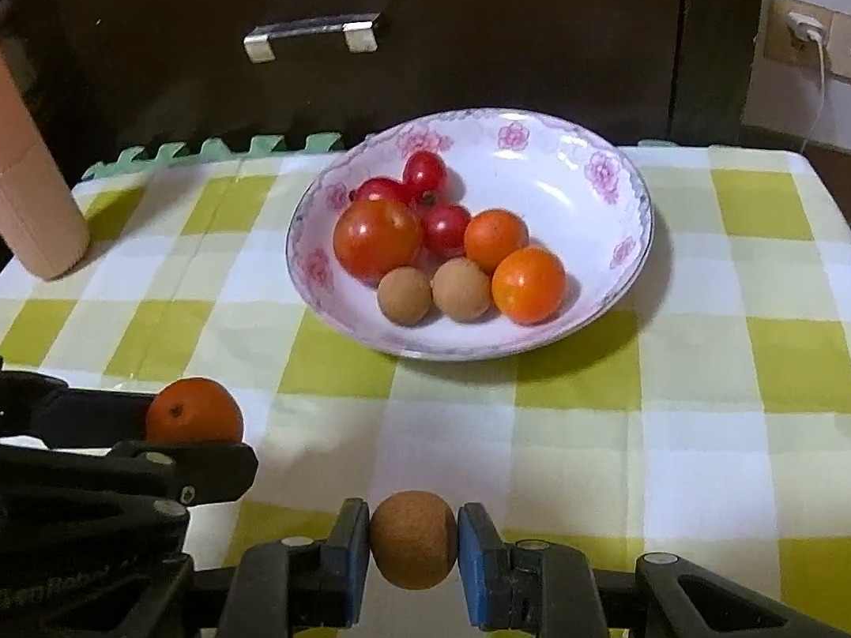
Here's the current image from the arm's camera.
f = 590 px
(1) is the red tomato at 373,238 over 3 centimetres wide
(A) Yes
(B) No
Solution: A
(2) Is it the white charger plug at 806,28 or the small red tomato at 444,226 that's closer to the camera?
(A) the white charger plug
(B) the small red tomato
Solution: B
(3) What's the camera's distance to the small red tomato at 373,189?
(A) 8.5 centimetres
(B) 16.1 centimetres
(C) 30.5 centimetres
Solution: C
